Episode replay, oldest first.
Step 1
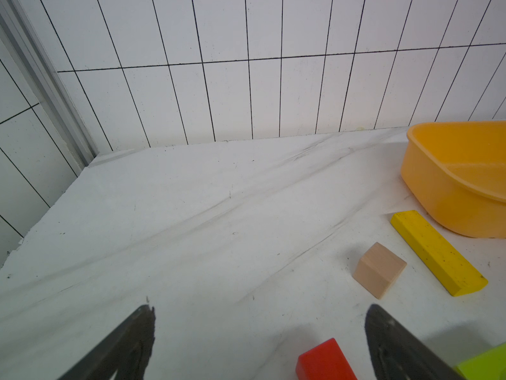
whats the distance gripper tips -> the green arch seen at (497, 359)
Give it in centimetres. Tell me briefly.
It's 18 centimeters.
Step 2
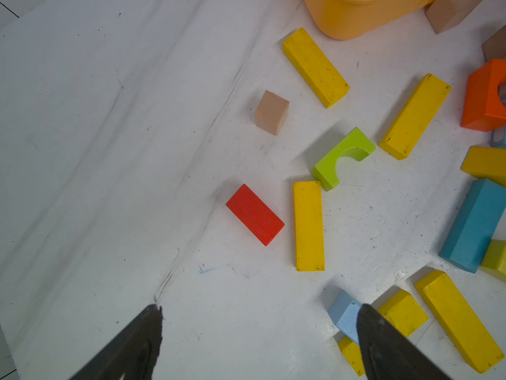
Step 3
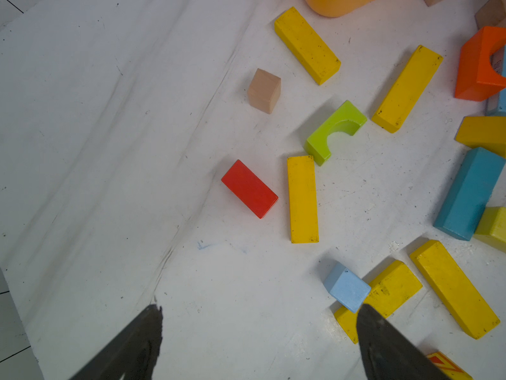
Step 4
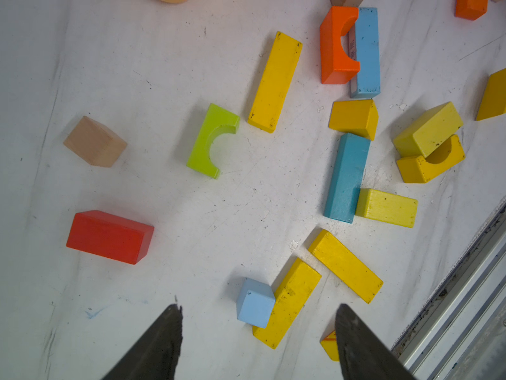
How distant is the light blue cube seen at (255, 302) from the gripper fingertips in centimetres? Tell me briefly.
I'd put it at 13 centimeters.
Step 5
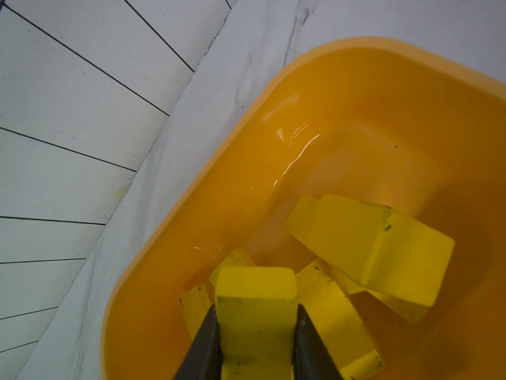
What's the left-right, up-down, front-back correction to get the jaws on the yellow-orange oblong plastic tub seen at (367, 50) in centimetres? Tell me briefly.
Travel 6 centimeters to the right, 10 centimeters up and 6 centimeters forward.
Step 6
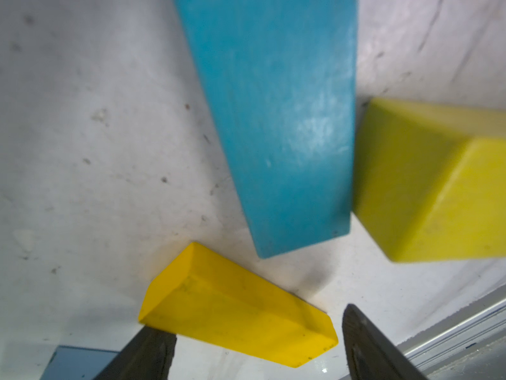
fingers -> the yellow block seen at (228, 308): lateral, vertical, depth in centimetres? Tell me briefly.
1 centimeter to the left, 2 centimeters up and 1 centimeter back to get there.
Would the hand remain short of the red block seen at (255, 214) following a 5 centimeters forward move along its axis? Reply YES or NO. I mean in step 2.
YES.
